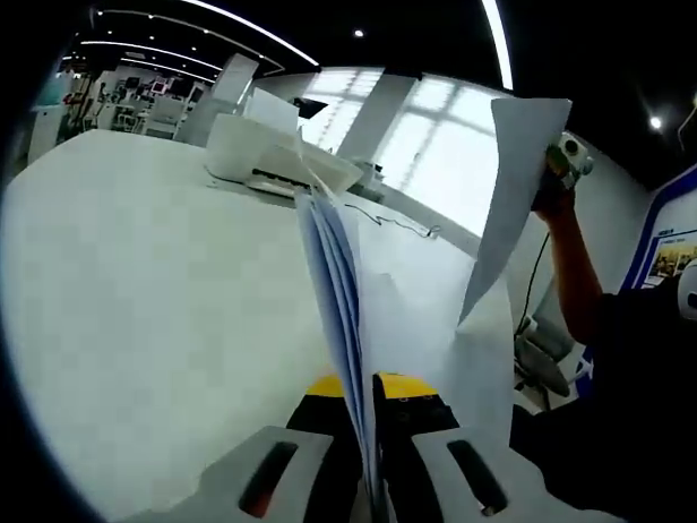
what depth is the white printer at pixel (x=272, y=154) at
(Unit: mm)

Looks like 503 millimetres.

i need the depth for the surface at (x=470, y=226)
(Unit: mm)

2271 millimetres from the camera.

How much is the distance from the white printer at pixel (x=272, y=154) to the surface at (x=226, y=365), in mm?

My estimate is 506 millimetres.

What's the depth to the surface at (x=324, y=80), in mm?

Depth: 3548 millimetres.

